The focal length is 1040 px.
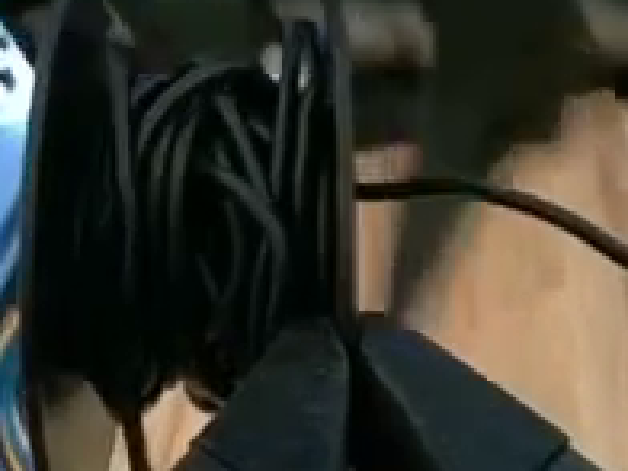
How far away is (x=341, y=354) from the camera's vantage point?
0.095 metres

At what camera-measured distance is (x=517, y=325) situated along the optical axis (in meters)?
0.529

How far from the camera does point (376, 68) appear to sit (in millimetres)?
237

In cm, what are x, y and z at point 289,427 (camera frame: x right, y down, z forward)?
(-0.2, 1.4, 7.8)

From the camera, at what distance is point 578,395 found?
0.481m

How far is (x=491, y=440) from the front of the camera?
7.6cm

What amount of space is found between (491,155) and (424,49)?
2.9 cm

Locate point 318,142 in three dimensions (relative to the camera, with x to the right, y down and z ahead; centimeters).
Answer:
(0.0, -1.1, 12.7)

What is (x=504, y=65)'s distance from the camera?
0.762 feet

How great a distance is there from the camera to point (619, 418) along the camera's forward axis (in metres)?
0.463

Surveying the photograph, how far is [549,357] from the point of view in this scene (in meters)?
0.506

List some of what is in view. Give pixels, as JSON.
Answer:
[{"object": "cords", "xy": [184, 222]}]
